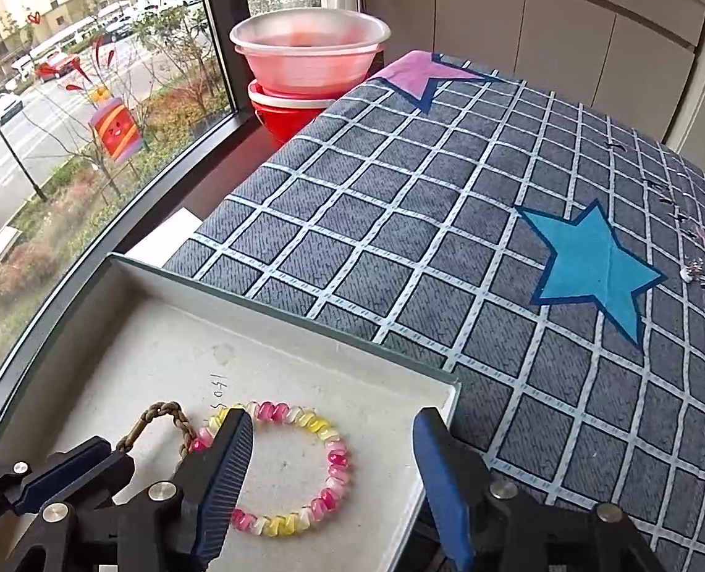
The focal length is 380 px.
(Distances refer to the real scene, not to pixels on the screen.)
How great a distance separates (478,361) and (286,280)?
0.389 feet

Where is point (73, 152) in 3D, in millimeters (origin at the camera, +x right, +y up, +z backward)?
(-608, 318, -641)

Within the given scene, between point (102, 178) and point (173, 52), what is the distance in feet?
1.250

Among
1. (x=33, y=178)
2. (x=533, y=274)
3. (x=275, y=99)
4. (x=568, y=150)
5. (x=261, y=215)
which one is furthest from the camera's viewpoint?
(x=275, y=99)

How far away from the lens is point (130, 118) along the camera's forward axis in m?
0.752

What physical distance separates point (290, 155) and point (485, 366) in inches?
8.53

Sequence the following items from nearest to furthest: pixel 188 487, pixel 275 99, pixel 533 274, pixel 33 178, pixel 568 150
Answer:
pixel 188 487, pixel 533 274, pixel 568 150, pixel 33 178, pixel 275 99

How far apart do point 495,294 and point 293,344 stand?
0.118 metres

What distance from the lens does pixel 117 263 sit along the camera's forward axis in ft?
0.651

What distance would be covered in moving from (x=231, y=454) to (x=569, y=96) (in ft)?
4.577

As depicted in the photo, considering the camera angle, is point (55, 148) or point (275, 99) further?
point (275, 99)

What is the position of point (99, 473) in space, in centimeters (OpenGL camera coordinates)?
(-9.8, -7.1, -11.0)

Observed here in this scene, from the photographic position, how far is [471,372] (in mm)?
186

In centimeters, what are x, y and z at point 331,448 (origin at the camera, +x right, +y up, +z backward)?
(-0.9, -7.2, -15.7)

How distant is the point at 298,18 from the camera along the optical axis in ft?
2.977

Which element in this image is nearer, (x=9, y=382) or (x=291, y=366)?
(x=291, y=366)

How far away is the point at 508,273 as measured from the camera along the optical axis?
0.730ft

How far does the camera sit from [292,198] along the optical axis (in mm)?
266

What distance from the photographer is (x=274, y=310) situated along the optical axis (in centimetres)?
17.2

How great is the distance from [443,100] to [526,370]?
11.54 inches

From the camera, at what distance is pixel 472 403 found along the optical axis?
0.175 metres

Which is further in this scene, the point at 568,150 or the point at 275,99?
the point at 275,99

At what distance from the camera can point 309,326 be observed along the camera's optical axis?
0.555 feet
